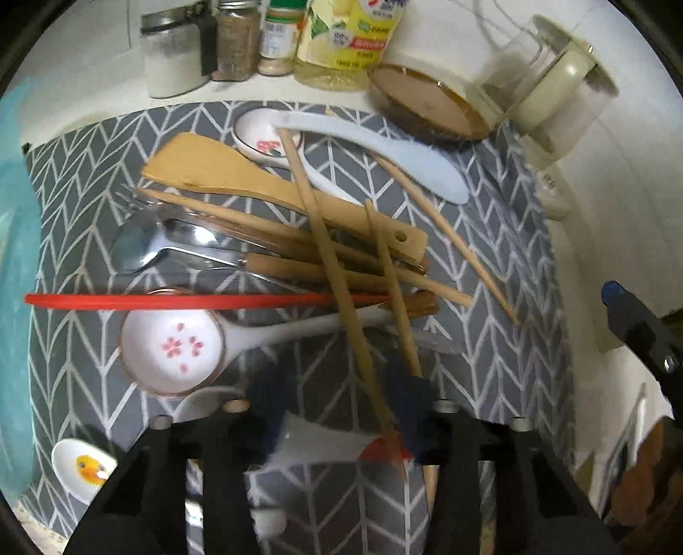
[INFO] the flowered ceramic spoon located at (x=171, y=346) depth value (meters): 0.10
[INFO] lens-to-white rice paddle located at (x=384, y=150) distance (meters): 0.18
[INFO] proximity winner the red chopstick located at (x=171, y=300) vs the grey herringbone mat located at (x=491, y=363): red chopstick
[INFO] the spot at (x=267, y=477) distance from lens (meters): 0.09
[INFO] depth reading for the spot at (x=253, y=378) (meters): 0.11
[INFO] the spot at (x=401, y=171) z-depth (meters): 0.18
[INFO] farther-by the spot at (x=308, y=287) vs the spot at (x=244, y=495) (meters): 0.09
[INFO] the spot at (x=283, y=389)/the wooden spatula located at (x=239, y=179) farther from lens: wooden spatula located at (x=239, y=179)
